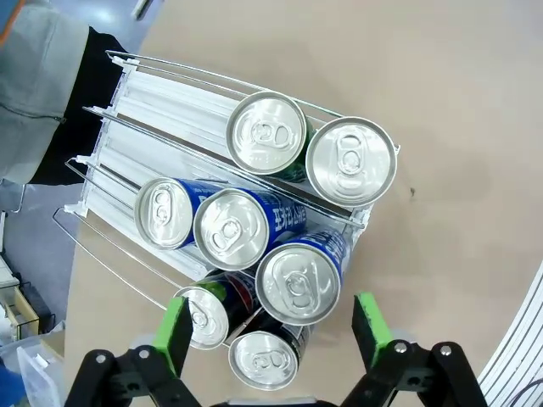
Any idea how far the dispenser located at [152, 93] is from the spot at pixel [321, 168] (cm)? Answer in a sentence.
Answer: A straight line from the dispenser located at [152, 93] to the spot at pixel [321, 168] would be 29.5 cm long.
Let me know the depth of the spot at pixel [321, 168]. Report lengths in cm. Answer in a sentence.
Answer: Seen from the camera, the spot at pixel [321, 168] lies at a depth of 17.2 cm.
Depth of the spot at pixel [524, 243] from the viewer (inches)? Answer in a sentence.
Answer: Relative to the camera, the spot at pixel [524, 243] sits at a depth of 10.0 in.
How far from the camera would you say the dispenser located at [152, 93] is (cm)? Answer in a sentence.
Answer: The z-distance from the camera to the dispenser located at [152, 93] is 36.3 cm.
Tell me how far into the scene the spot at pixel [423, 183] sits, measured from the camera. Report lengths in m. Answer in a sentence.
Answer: The depth of the spot at pixel [423, 183] is 0.286 m.
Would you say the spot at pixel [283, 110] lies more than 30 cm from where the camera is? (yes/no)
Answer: no
